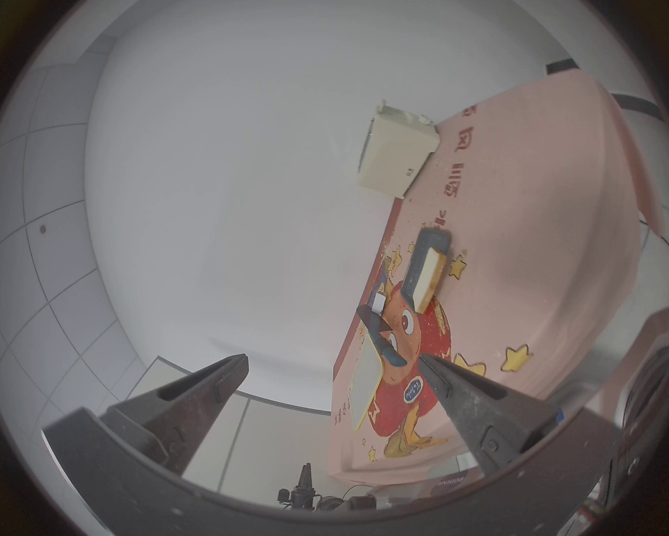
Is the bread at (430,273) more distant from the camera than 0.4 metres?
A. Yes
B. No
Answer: B
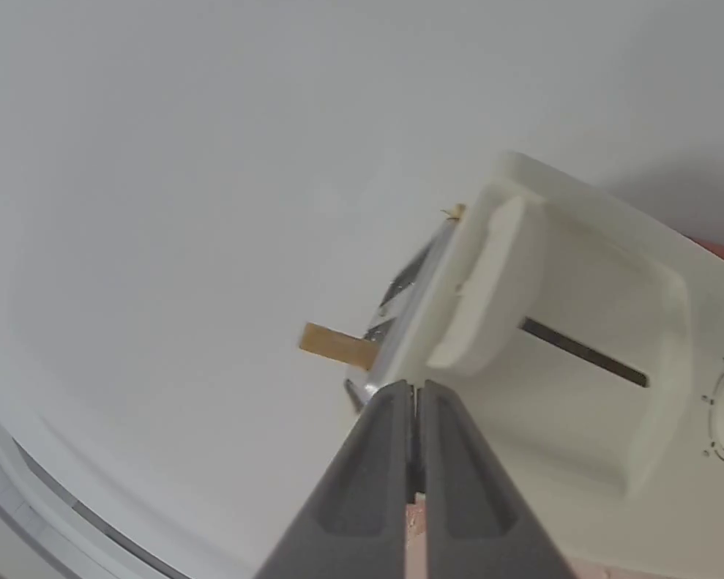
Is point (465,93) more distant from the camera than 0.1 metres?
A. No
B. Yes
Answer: B
